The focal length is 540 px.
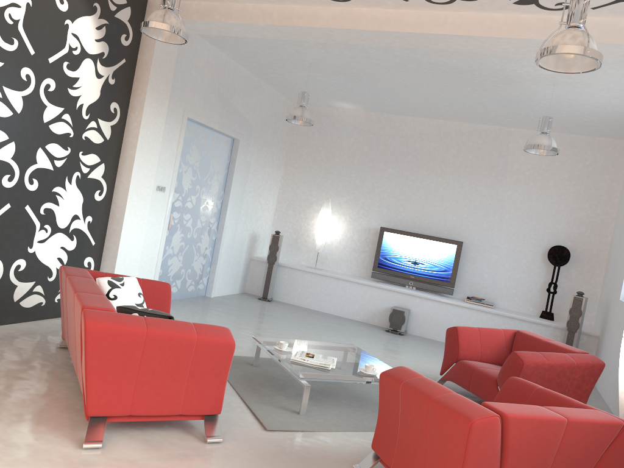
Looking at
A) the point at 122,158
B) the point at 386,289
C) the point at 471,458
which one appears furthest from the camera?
the point at 386,289

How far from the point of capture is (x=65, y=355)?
4.44m

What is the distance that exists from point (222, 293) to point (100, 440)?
5.67 meters

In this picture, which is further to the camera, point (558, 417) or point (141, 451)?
point (141, 451)

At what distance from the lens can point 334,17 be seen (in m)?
5.14

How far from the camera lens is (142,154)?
19.6 ft

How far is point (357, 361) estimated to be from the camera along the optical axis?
4850 mm

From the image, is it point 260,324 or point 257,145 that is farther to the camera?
point 257,145

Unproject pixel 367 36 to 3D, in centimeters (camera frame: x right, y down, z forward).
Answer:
(53, -190, 521)

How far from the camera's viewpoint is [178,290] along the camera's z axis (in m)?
7.67

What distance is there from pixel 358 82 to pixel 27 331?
522 centimetres

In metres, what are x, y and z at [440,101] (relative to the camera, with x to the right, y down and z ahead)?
(1.87, -1.92, 7.84)

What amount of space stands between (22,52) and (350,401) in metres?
4.09

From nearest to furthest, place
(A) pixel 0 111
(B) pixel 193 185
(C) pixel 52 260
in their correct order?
(A) pixel 0 111 → (C) pixel 52 260 → (B) pixel 193 185

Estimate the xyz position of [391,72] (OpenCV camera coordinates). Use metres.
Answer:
(1.01, -2.06, 6.87)

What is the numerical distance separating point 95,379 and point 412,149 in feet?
23.4

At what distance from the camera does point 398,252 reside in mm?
8919

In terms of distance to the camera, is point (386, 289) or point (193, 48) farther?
point (386, 289)

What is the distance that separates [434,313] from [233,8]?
5.25m

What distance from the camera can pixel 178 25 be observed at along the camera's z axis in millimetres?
4287

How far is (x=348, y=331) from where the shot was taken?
7.73 metres

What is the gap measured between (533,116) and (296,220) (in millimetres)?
4291

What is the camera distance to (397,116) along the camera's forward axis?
9.27 meters
